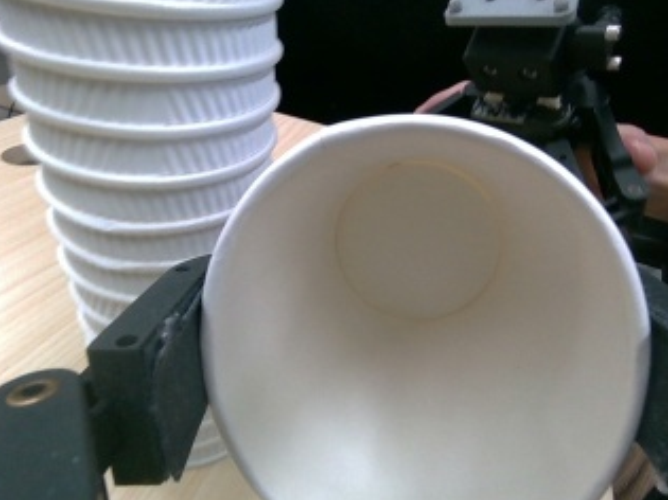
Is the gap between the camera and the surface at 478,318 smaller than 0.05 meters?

No.

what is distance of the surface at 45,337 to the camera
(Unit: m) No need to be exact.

0.27 meters.

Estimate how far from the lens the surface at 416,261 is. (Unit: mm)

119 millimeters.

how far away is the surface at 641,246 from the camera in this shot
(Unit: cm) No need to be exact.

34 centimeters.

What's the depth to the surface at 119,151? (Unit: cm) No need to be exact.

13 centimeters.

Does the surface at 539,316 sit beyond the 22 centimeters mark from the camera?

No.

